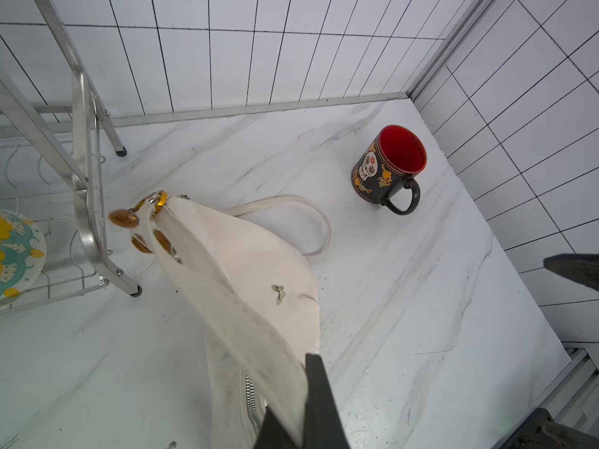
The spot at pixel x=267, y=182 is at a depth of 47.9 centimeters.
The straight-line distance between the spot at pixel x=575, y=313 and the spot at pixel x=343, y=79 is 70.5 centimeters.
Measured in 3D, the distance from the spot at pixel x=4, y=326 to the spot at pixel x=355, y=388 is 47.3 centimeters.
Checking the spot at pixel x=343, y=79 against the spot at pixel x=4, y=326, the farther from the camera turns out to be the spot at pixel x=343, y=79.
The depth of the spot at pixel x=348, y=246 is 48.7 centimeters.
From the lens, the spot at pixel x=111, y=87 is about 38.5 centimeters away.
